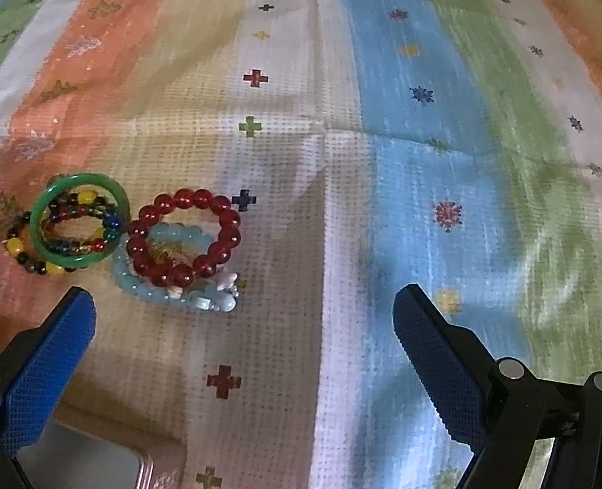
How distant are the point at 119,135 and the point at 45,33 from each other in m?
0.22

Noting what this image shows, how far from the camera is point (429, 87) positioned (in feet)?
0.97

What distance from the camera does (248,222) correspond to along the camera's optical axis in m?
0.24

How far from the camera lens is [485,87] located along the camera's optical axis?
30.2cm

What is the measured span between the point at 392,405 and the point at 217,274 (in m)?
0.12

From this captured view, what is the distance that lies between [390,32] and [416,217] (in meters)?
0.20

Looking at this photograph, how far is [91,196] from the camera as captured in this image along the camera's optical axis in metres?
0.23

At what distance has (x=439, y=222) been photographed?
242 millimetres

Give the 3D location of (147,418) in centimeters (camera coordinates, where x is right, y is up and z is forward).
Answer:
(-8.3, -10.3, 18.8)

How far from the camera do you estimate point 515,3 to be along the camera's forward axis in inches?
15.26

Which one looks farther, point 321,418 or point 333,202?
point 333,202

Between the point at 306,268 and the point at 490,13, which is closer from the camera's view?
the point at 306,268

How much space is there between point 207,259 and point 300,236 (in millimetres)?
60

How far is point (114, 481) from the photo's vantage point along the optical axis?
115 mm

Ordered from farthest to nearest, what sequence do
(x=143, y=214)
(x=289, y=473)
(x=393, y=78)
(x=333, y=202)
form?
(x=393, y=78), (x=333, y=202), (x=143, y=214), (x=289, y=473)

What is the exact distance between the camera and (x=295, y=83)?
282 mm

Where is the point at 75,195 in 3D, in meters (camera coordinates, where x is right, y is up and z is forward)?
(-0.161, 0.031, 0.235)

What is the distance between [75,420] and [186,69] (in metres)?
0.28

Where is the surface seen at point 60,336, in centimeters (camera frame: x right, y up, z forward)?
(-6.2, -2.7, 8.3)

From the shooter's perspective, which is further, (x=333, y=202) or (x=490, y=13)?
(x=490, y=13)

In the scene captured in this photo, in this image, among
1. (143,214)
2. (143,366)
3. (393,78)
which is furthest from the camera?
(393,78)

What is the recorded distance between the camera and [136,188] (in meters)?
0.24

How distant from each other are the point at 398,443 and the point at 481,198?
173mm
